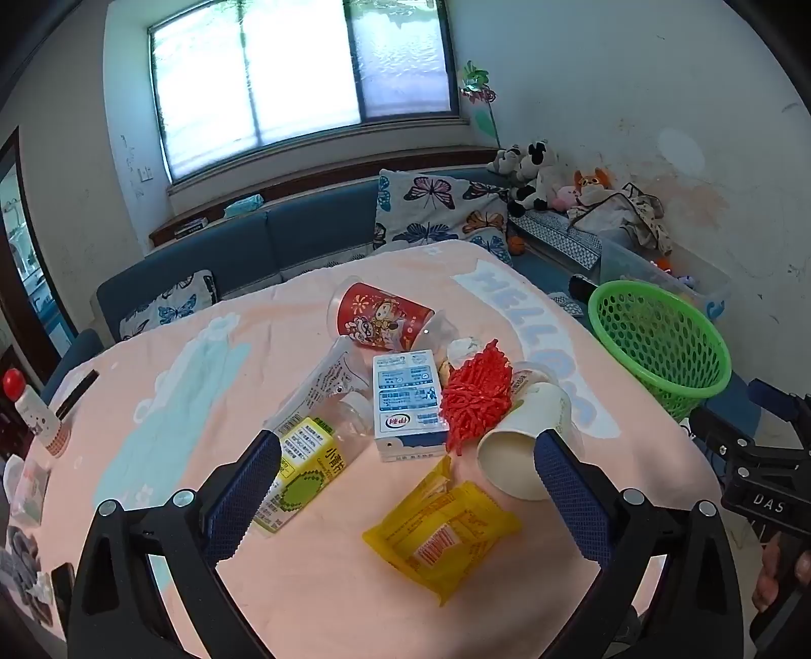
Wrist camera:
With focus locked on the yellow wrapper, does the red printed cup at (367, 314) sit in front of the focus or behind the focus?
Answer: Behind the focus
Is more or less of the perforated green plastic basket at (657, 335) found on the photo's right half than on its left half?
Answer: More
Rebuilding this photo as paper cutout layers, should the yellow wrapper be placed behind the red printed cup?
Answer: No
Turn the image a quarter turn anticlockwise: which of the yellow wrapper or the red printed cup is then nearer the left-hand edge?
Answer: The red printed cup
